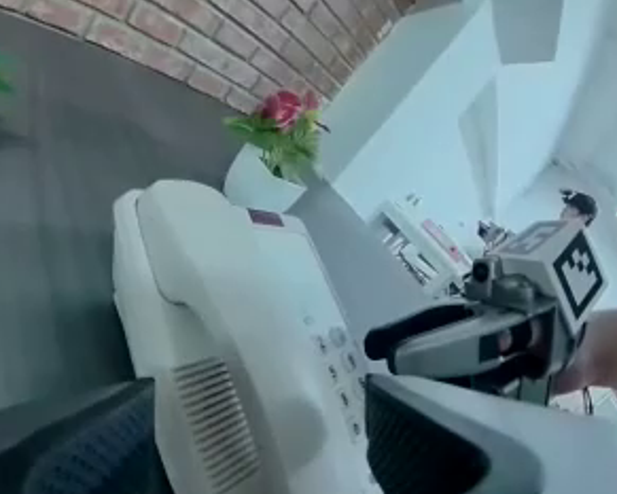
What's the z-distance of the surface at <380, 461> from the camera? 8.2 cm
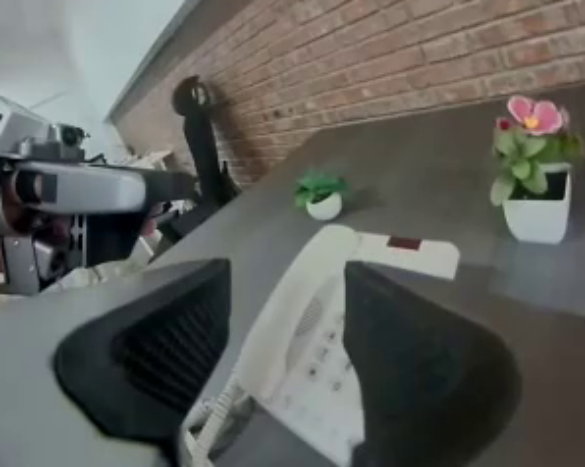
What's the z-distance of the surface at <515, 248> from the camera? 31.2 cm
